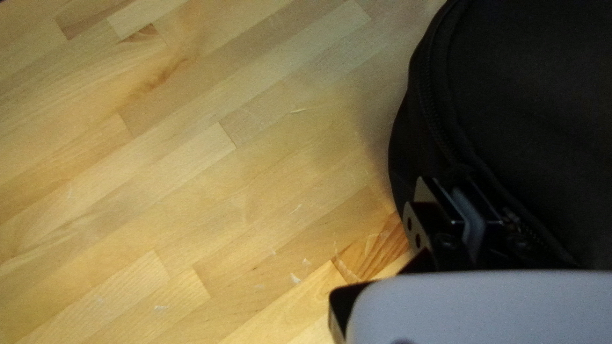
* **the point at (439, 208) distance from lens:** 13cm
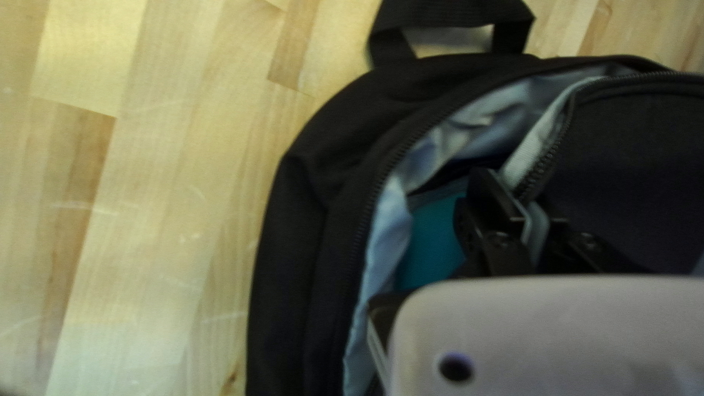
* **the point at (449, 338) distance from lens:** 7cm
